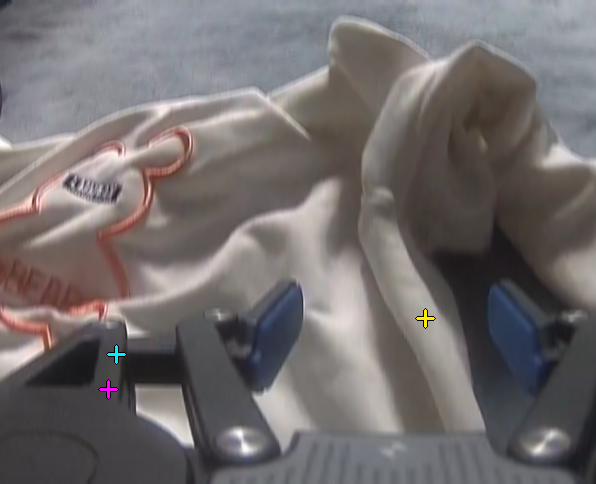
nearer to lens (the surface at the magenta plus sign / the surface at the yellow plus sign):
surface at the magenta plus sign
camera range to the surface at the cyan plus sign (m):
0.084
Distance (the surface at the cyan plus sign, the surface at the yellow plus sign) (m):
0.119
